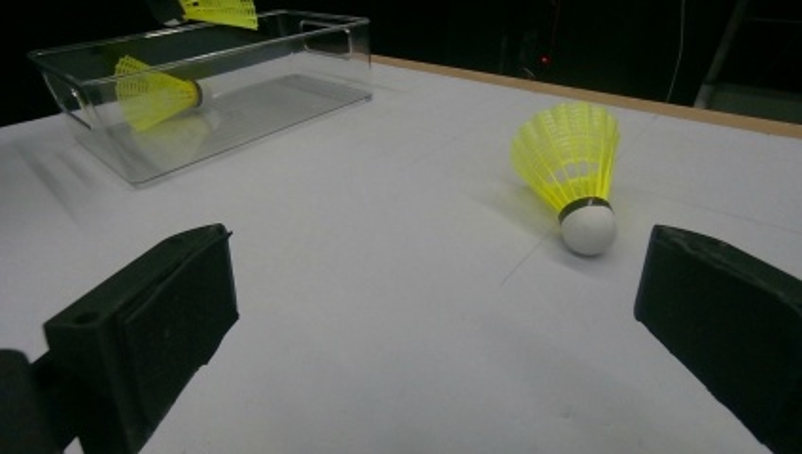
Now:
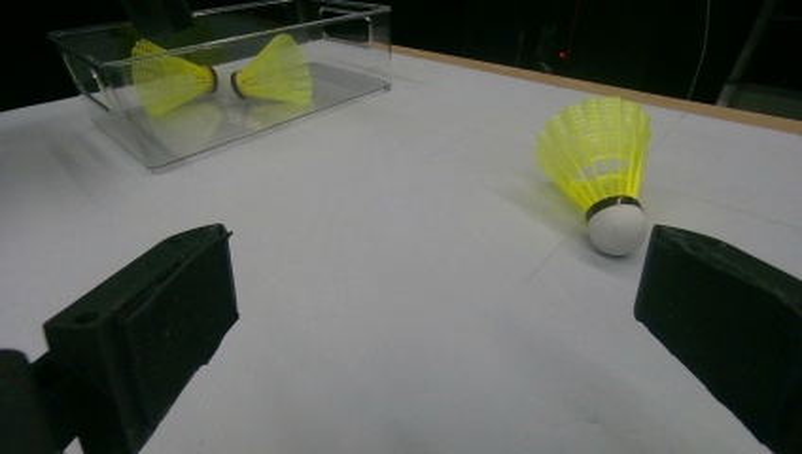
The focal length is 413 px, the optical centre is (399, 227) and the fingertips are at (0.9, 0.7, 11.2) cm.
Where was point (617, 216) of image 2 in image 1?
[588, 217]
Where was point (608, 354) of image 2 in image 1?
[583, 351]
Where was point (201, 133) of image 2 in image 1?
[185, 147]
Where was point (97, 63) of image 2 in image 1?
[77, 82]
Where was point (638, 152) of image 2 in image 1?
[607, 154]
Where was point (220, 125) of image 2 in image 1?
[204, 139]
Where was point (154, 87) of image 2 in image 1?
[138, 103]
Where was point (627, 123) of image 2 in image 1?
[595, 127]
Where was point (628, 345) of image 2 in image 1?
[602, 341]
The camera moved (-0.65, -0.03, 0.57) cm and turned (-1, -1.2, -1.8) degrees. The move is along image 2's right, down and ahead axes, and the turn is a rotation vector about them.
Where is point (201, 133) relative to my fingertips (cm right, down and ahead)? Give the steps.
Match in image 1: (185, 147)
Lens distortion: small
Corrected for the turn = (185, 147) rotated by (1, 1.2, 1.8) degrees = (198, 134)
Disparity in x = 198 - 201 = -3 px, too small to triangulate
Depth by eye ~ 30.9 cm
Right of the camera ~ -15.0 cm
Down from the camera ~ -7.1 cm
Offset = (right, down, depth) - fingertips = (-15.0, -7.1, 30.9) - (0.9, 0.7, 11.2) = (-15.9, -7.8, 19.7) cm
Would closing now pinch that exact spot? no
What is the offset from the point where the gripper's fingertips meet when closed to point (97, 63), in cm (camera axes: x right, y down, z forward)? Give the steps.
Match in image 1: (77, 82)
Lens distortion: small
Corrected for the turn = (77, 82) rotated by (1, 1.2, 1.8) degrees = (93, 66)
Disparity in x = 93 - 97 = -4 px, too small to triangulate
Depth by eye ~ 25.2 cm
Right of the camera ~ -18.7 cm
Down from the camera ~ -10.1 cm
Offset = (right, down, depth) - fingertips = (-18.7, -10.1, 25.2) - (0.9, 0.7, 11.2) = (-19.6, -10.8, 14.0) cm
Would closing now pinch that exact spot? no
